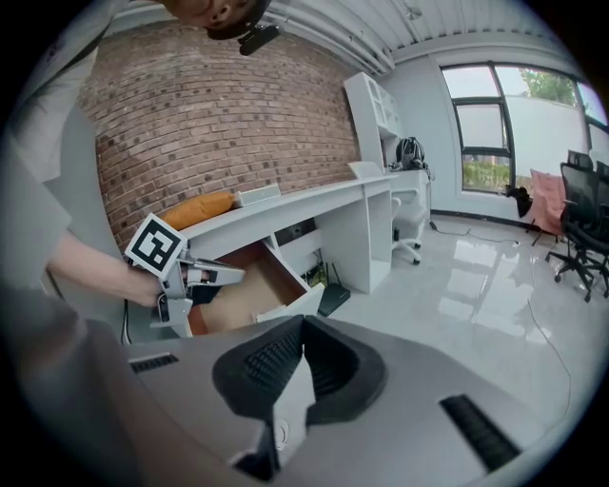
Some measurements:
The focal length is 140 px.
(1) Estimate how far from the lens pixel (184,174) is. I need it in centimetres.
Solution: 59.6
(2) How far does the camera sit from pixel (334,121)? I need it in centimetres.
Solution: 114.8
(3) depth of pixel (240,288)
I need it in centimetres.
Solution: 44.5
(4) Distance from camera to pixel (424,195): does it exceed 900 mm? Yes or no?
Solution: yes
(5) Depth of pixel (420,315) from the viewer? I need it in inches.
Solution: 26.3
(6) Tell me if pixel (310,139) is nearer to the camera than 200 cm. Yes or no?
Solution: yes
